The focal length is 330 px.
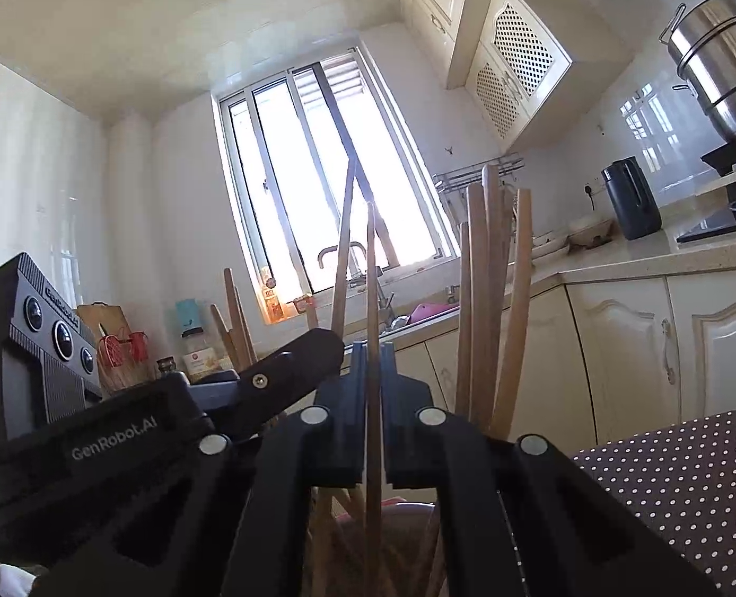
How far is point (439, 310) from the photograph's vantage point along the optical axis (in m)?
1.050

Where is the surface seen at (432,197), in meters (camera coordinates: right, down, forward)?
(0.295, -0.454, 1.415)

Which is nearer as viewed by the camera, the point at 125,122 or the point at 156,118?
the point at 125,122

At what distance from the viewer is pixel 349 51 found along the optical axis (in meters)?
1.483

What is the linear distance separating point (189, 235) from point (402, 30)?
1.614 m

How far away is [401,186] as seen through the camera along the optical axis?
1.493 meters

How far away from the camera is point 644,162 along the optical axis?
797 millimetres

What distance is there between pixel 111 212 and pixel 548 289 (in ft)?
6.271

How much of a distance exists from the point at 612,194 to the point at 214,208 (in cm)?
163.3

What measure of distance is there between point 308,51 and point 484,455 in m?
2.040

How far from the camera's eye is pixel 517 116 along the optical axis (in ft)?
3.463

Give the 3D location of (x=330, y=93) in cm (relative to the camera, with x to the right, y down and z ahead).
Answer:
(-20.8, -110.0, 150.7)

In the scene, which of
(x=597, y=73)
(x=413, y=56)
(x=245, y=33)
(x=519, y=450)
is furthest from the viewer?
(x=413, y=56)

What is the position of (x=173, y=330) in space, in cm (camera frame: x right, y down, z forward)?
(-89.5, 16.7, 131.6)

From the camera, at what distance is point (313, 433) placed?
2.94 inches

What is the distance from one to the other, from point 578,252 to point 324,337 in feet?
4.100

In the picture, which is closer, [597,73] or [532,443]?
[532,443]

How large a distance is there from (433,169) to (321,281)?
72.9 cm

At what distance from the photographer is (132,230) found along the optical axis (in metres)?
1.264

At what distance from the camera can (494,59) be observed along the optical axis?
0.979 m

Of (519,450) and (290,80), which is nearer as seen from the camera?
(519,450)

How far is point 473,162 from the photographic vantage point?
1.352m

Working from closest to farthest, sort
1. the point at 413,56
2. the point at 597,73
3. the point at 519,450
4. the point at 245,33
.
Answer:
the point at 519,450 < the point at 597,73 < the point at 245,33 < the point at 413,56
